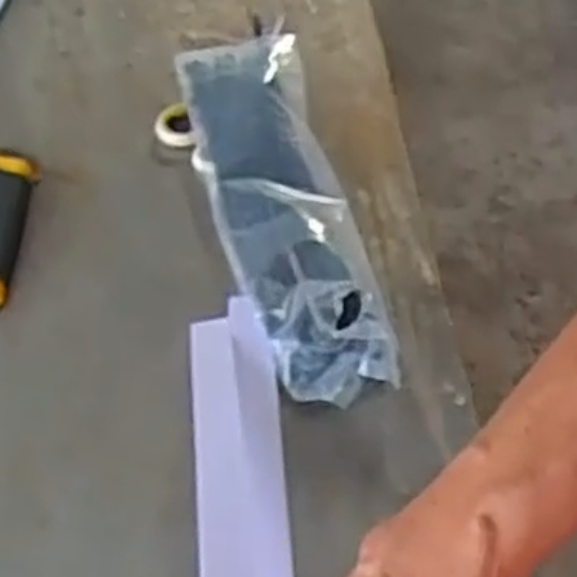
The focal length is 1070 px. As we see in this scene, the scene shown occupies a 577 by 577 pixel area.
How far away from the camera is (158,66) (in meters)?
0.879

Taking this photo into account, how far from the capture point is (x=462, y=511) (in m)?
0.404

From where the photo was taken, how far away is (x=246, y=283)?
2.364 feet

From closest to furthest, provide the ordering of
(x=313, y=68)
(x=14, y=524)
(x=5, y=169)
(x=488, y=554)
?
(x=488, y=554)
(x=14, y=524)
(x=5, y=169)
(x=313, y=68)

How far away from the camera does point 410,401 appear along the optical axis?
67.7cm

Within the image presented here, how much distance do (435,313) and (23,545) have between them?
0.297 metres

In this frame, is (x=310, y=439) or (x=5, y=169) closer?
(x=310, y=439)

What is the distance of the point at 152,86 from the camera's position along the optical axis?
866mm

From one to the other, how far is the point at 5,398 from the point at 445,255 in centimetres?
116.0

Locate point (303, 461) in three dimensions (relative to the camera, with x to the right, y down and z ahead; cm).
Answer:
(0.9, 10.5, 66.3)

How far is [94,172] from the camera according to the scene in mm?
800

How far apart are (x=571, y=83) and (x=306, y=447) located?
155.3 centimetres

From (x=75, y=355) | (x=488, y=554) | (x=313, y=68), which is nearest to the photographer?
(x=488, y=554)

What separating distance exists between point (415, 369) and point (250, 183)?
18.4 cm

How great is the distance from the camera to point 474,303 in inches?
66.29

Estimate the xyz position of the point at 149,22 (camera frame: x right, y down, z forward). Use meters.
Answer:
(-0.121, -0.231, 0.913)

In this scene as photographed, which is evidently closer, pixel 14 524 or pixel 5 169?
pixel 14 524

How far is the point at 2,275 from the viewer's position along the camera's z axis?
737mm

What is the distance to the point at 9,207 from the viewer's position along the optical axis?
76.5 centimetres

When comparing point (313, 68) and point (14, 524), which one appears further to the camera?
point (313, 68)

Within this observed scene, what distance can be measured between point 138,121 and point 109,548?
0.354m

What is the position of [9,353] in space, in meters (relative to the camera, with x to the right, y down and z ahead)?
(-0.183, 0.043, 0.706)

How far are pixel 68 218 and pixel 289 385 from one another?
22.3 centimetres
